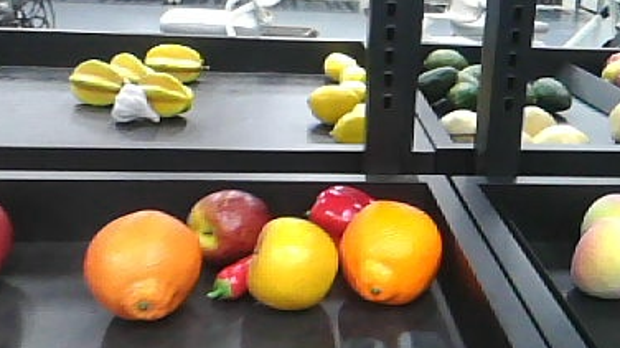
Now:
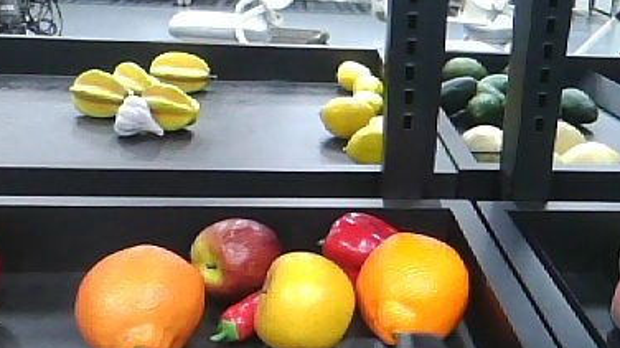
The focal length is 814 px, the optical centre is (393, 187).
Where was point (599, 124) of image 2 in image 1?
[572, 111]
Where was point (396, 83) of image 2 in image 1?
[377, 67]
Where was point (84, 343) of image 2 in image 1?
[93, 299]
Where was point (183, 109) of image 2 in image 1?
[178, 97]
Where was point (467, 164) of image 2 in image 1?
[444, 143]
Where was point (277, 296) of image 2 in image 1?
[268, 256]
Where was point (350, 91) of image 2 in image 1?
[337, 81]
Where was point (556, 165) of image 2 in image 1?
[526, 145]
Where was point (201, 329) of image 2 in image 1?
[199, 287]
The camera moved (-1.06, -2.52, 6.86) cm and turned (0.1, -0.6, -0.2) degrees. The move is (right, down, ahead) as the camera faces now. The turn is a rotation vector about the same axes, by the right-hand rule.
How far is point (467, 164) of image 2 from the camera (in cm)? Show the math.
Same point in image 1: (444, 143)
Lens distortion: small
Corrected for the turn = (444, 143) rotated by (-0.1, 0.6, 0.2) degrees = (453, 145)
Disparity in y = 145 - 164 = -19 px
Pixels from centre = 145 - 187 = -42 px
Depth = (focal length * move down - pixels from centre * move ahead) / disparity = (814 * (-2.52) - (-42) * 6.86) / (-19) = (-2051.28 - (-288.12)) / (-19) = -1763.16 / (-19) = 92.8 cm
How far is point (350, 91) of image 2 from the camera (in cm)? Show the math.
Same point in image 1: (337, 81)
Lens distortion: small
Corrected for the turn = (337, 81) rotated by (-0.1, 0.6, 0.2) degrees = (346, 82)
Disparity in y = 82 - 91 = -9 px, too small to triangulate
Estimated depth ~ 149.8 cm
